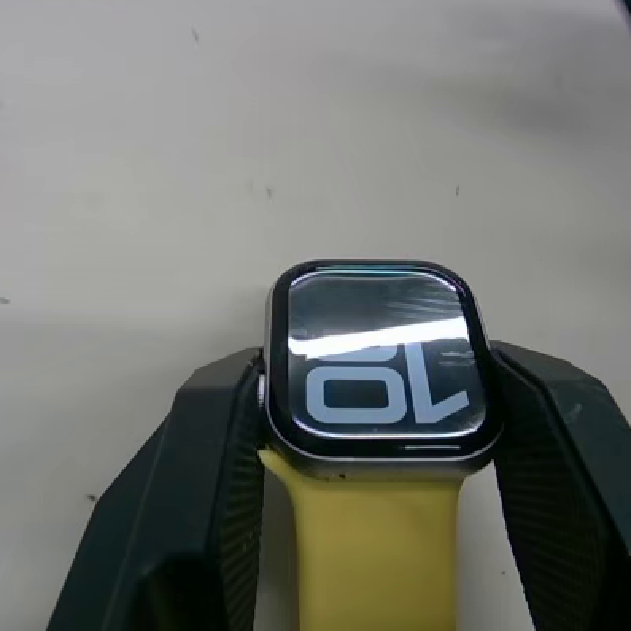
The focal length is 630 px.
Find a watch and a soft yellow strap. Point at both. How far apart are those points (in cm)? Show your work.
Watch: at (383, 407), depth ≈ 8.9 cm
Soft yellow strap: at (377, 541), depth ≈ 8.6 cm
Gap across the image ≈ 1.8 cm
Depth gap = 8.9 - 8.6 = 0.3 cm
Total distance = √(gap across the image² + depth gap²) = √(1.8² + 0.3²) = 1.8 cm
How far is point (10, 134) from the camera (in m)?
0.16
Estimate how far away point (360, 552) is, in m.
0.09
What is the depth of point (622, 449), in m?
0.07
